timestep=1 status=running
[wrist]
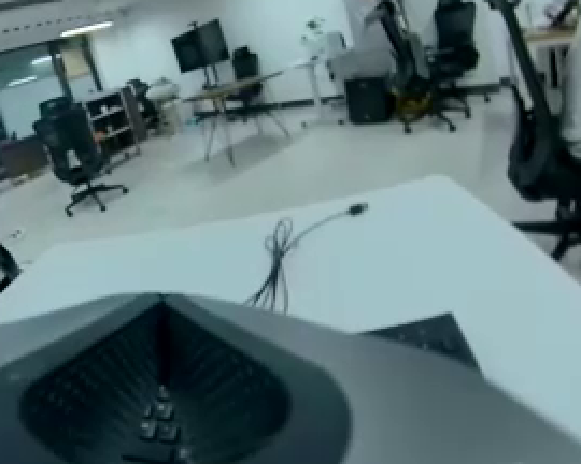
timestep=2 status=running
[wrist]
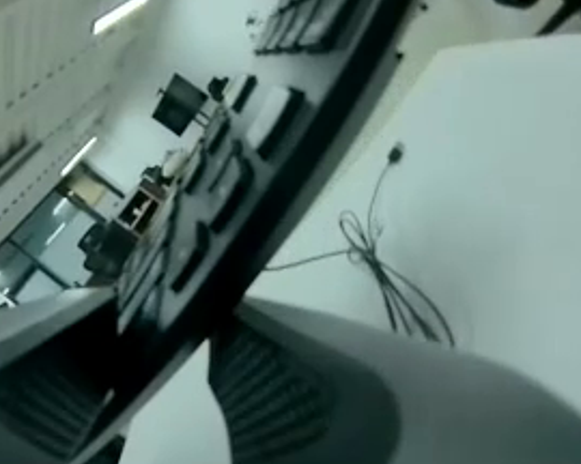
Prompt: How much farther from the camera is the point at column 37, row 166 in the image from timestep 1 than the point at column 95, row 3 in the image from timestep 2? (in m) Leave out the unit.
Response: 0.98

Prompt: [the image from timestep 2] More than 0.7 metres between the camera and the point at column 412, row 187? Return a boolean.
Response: false

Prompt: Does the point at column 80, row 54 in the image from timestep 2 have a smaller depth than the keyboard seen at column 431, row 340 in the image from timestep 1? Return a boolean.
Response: false

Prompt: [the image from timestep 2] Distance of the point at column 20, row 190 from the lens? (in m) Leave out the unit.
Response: 3.62

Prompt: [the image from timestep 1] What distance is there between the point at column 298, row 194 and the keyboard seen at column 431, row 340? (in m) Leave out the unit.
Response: 2.06

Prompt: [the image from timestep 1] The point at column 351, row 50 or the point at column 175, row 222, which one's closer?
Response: point at column 175, row 222

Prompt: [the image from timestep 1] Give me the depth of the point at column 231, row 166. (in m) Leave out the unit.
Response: 3.05

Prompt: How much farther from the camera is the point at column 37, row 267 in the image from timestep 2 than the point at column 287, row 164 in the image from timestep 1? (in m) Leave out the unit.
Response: 1.22

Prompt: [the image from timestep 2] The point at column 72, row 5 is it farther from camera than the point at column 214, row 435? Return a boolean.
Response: true

